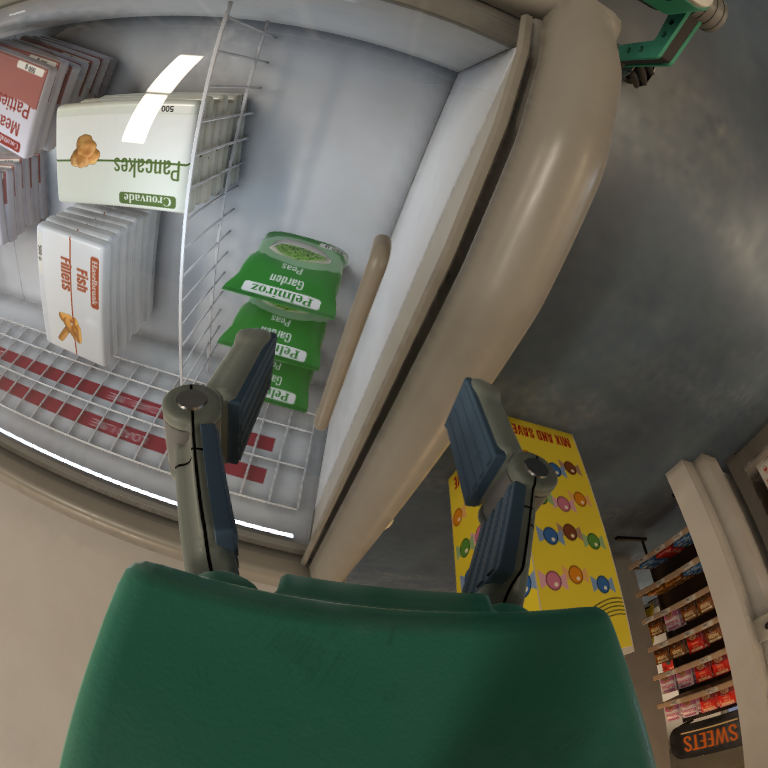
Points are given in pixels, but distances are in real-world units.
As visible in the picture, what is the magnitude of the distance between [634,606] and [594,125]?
307.1cm

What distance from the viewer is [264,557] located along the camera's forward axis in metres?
0.563

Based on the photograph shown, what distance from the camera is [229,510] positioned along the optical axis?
6.3cm

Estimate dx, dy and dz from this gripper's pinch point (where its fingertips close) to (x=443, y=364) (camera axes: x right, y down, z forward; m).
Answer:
(0.048, -0.018, 0.139)

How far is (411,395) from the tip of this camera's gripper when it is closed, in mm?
171

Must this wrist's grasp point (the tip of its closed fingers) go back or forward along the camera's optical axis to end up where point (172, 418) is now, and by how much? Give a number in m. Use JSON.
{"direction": "back", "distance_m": 0.050}

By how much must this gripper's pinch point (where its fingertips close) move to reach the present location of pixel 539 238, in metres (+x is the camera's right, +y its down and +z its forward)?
(0.097, -0.090, 0.075)

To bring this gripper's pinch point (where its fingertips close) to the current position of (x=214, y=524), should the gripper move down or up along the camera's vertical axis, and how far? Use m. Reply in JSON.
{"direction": "down", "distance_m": 0.020}

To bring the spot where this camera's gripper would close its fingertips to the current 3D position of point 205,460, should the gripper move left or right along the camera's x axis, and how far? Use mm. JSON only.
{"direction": "left", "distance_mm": 30}

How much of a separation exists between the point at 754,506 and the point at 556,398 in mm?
1501

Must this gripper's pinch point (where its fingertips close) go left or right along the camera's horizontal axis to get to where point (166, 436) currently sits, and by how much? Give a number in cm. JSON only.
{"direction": "left", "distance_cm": 4.7}

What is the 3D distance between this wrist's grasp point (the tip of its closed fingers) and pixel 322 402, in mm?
172

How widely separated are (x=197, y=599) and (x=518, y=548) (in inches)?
2.50

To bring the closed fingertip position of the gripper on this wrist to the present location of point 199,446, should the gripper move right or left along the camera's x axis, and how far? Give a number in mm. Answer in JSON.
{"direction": "left", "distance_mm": 33}

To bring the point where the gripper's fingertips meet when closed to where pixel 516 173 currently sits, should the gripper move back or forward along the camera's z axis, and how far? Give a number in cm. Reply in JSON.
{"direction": "forward", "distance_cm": 6.8}

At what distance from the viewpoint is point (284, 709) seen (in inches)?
1.08

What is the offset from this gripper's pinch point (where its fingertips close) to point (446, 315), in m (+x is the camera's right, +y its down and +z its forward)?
(0.049, -0.051, 0.130)

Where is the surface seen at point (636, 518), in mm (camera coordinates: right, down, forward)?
(1594, 849, 1956)

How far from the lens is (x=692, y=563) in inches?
58.34

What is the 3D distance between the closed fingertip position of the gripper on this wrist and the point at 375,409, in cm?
20.4
